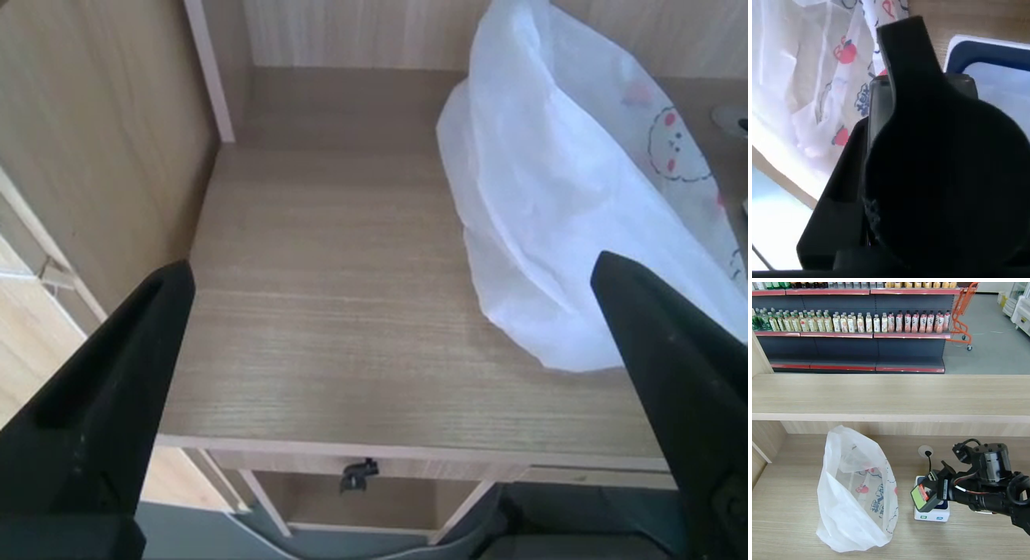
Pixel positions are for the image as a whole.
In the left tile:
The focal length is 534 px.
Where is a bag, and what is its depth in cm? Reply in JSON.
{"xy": [582, 209], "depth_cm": 36.7}
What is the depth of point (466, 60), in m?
0.62
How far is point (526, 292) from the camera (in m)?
0.39
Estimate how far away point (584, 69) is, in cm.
49.7
